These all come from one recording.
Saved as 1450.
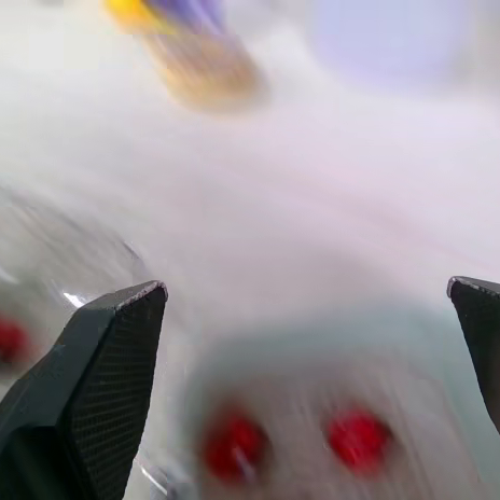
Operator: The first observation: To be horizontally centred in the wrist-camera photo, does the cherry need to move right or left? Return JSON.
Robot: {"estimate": "left"}
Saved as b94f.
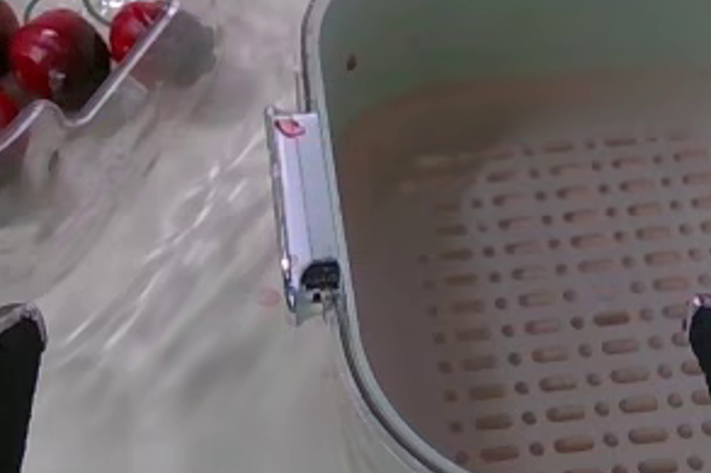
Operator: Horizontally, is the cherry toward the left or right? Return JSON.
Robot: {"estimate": "left"}
